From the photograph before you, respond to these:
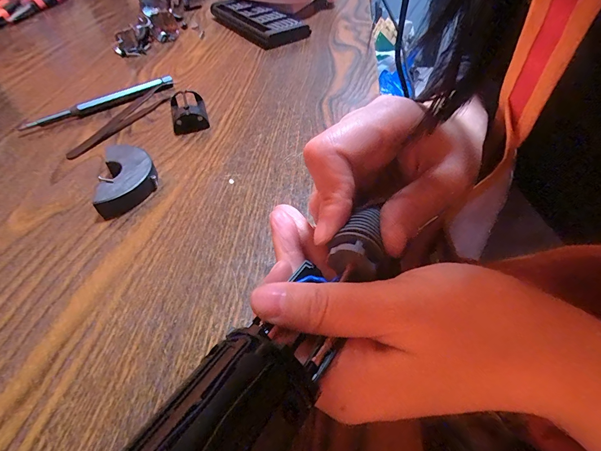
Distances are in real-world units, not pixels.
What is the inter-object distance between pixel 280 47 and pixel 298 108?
140 mm

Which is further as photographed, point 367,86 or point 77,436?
point 367,86

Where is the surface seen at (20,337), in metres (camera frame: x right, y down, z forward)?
(-0.138, 0.055, 0.160)

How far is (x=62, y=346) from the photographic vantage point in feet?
0.516

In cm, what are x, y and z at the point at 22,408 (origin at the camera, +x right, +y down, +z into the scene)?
(-11.9, 7.8, 13.9)

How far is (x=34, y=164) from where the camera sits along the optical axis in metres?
0.254

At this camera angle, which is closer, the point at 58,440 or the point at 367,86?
the point at 58,440

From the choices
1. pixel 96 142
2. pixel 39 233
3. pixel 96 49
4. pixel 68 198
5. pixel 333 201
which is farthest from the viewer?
pixel 96 49

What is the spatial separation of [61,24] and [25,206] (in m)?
0.413

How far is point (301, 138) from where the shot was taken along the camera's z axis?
268 millimetres

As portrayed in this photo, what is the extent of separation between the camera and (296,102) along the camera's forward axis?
0.307m

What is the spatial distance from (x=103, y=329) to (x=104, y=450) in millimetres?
54

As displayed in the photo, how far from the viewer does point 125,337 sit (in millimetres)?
159

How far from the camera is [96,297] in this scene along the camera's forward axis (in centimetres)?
17.4

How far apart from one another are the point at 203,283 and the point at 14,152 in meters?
0.217

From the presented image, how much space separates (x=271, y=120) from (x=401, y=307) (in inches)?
8.98

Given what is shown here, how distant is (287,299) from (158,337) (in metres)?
0.084

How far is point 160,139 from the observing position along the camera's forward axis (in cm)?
27.4

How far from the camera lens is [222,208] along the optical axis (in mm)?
218

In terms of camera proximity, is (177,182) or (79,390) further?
(177,182)

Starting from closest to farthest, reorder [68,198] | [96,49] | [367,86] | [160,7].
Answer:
1. [68,198]
2. [367,86]
3. [96,49]
4. [160,7]

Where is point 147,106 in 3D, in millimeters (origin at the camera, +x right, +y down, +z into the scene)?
(-146, -113, 308)

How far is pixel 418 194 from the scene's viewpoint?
0.137 metres
